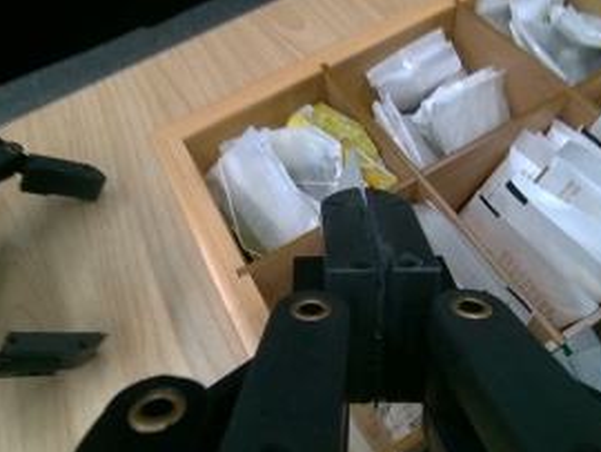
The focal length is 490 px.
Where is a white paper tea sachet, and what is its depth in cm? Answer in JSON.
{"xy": [426, 65], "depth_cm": 21.7}
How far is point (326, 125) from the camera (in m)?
0.20
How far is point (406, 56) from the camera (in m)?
0.22
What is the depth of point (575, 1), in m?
0.24
